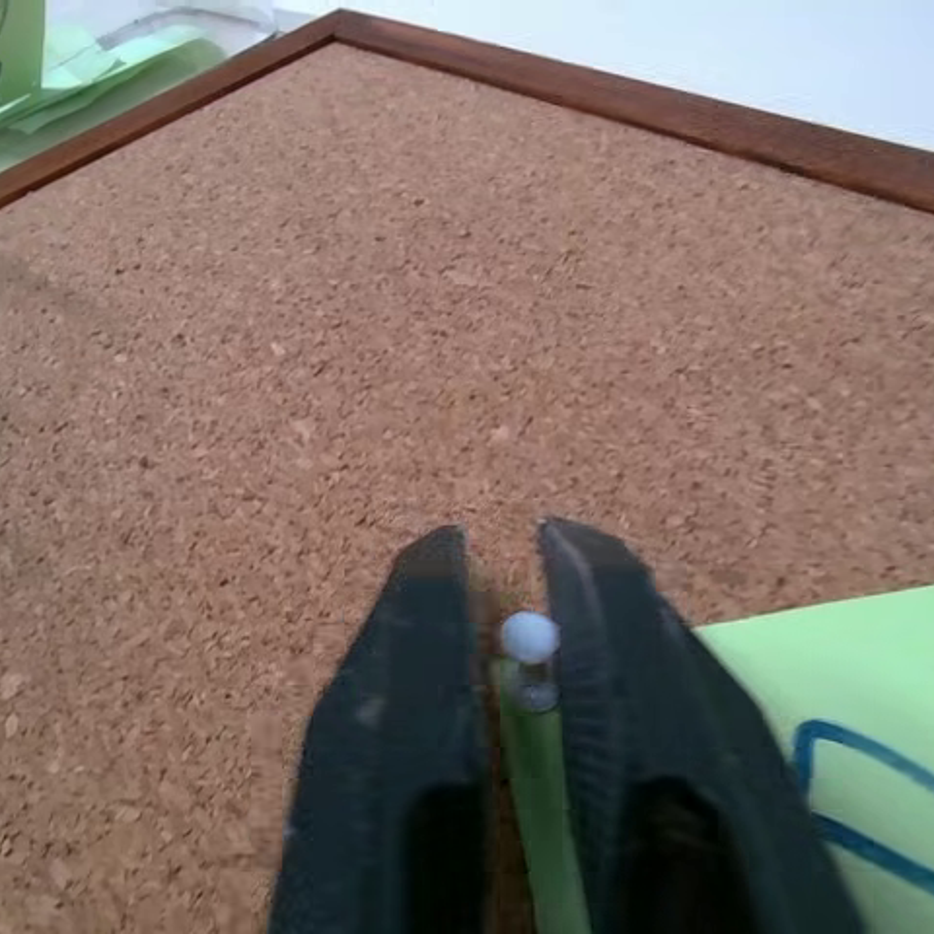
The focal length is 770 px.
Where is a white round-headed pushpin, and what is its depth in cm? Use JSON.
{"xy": [530, 635], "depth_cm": 8.8}
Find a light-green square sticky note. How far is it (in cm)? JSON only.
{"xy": [874, 750], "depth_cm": 8.7}
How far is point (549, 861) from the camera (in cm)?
8.5
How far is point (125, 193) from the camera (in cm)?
21.5
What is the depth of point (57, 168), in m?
0.231
